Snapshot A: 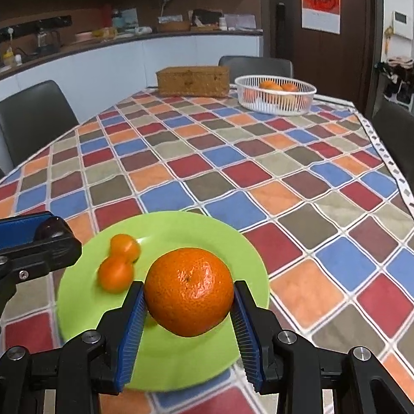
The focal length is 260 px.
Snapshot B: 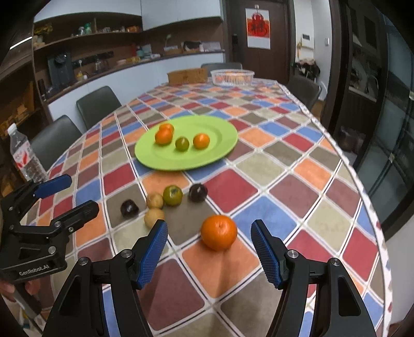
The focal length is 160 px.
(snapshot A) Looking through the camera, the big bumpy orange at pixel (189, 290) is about 0.102 metres away.
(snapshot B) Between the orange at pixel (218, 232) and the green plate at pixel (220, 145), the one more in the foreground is the orange.
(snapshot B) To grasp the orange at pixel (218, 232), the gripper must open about 0.040 metres.
